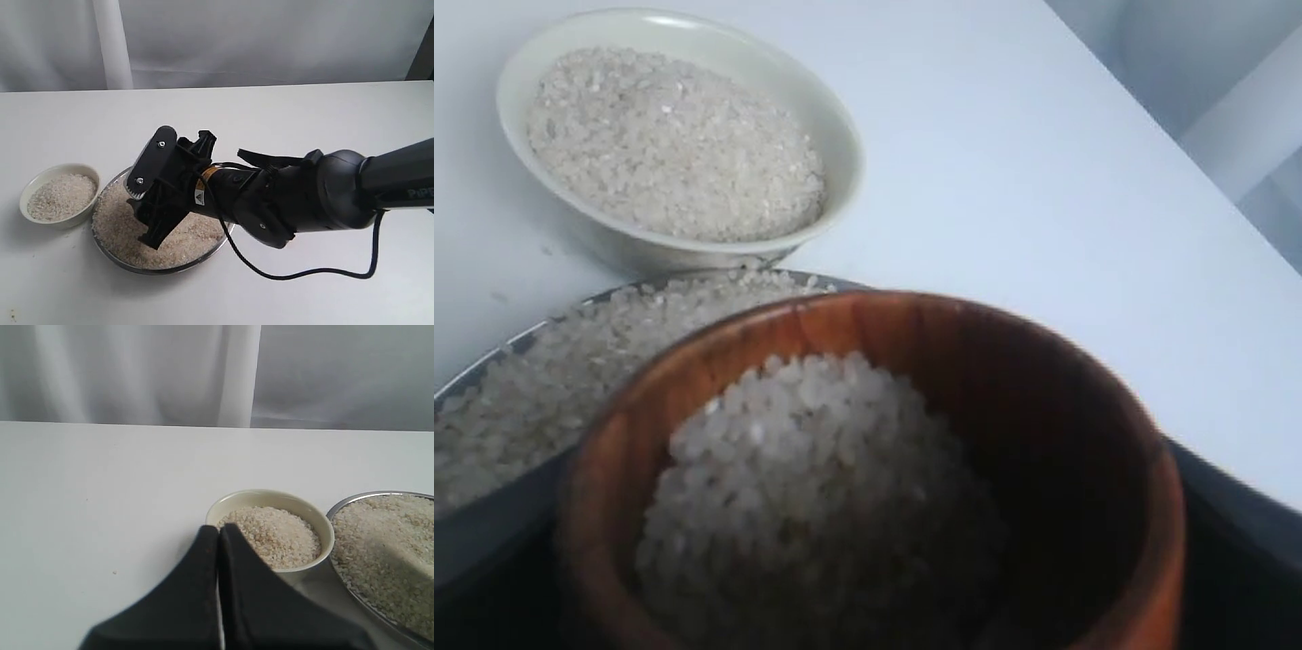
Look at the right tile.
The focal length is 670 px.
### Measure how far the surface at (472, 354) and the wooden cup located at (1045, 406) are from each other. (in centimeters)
18.6 cm.

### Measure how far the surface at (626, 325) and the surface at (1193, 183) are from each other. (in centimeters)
40.5 cm.

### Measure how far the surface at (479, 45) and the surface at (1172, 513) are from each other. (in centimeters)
32.5 cm.

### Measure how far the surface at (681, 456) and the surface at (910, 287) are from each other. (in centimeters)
21.0 cm.

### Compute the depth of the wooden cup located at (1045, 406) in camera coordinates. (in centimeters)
10.7 cm.

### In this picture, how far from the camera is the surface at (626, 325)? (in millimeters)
188 mm.

